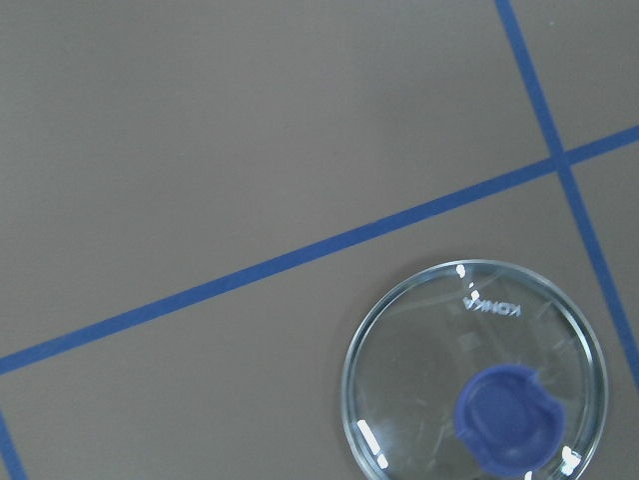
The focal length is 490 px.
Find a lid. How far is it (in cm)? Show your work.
Position in the image: (480, 344)
Edges: (344, 370), (604, 370)
Size in the image = 604 − 344 = 260 px
Real size ≈ 17.7 cm
Depth = focal length × real size / size in the image = 490 × 17.7 / 260 = 33.4 cm
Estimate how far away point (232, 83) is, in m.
0.315
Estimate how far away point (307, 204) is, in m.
0.316
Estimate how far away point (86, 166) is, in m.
0.310
